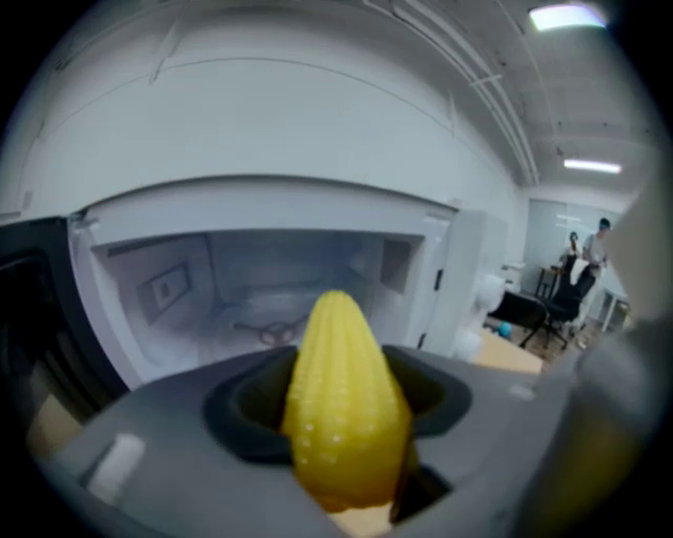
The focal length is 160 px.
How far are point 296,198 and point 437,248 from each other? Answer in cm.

12 cm

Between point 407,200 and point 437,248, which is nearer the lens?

Point 407,200

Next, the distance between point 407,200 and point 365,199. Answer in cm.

4 cm

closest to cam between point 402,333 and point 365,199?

Point 365,199

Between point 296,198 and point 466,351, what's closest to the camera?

Point 296,198

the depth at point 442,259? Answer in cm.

14 cm

